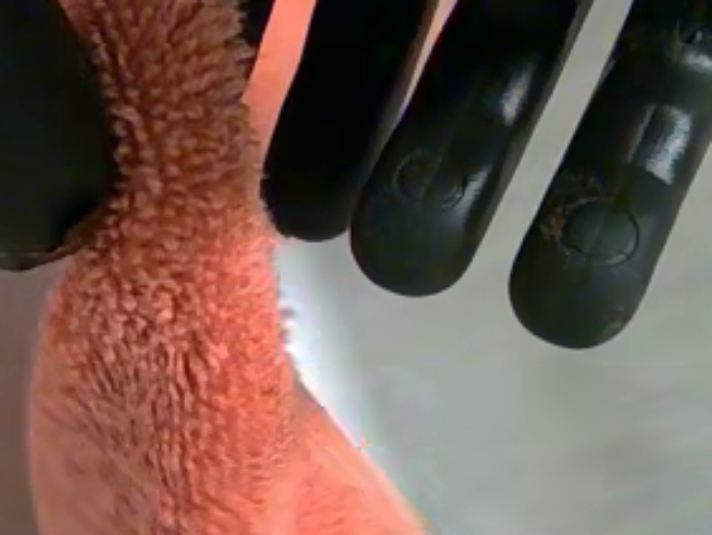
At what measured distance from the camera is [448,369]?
0.646 m

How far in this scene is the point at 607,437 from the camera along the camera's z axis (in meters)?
0.620

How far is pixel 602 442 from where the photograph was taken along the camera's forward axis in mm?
621

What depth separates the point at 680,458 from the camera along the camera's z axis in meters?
0.608
